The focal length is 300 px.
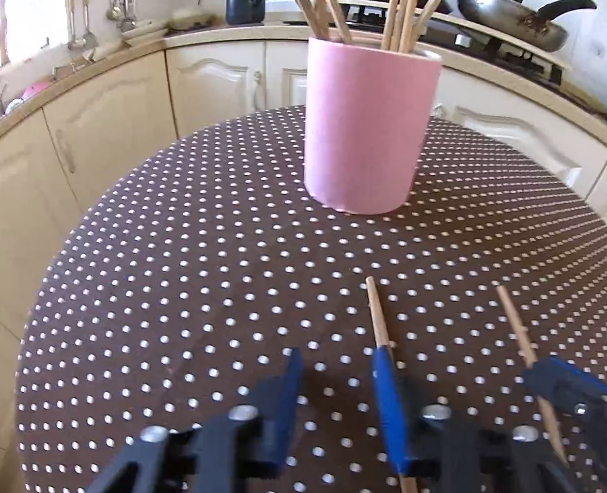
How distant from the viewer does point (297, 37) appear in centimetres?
56.3

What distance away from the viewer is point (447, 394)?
0.113 m

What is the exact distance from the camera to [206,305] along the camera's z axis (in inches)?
5.95

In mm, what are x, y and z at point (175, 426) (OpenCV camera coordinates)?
(-59, 76, 105)

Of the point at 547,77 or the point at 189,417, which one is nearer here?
the point at 189,417

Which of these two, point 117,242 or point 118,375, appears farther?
point 117,242

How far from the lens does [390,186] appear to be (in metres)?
0.187

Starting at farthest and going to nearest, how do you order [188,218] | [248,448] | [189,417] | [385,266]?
[188,218] > [385,266] > [189,417] > [248,448]

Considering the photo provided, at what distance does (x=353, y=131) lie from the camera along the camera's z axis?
0.520 ft

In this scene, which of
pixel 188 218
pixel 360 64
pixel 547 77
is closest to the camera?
pixel 360 64

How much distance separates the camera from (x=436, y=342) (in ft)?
0.438

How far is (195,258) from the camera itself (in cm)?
17.3

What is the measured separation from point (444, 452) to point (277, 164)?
23.6 cm

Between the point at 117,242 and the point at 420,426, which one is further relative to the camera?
the point at 117,242

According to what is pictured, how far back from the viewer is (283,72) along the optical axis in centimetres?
65.2

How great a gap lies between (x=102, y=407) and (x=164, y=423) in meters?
0.038

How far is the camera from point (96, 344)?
0.130m

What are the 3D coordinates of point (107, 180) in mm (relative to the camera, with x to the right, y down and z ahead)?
(-624, -224, 781)

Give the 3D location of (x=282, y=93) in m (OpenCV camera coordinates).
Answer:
(-0.062, -0.394, 0.696)

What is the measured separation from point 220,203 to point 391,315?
14.1 centimetres

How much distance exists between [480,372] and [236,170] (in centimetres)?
22.7

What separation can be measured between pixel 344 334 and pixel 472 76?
1.880 feet

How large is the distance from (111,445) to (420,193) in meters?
0.261
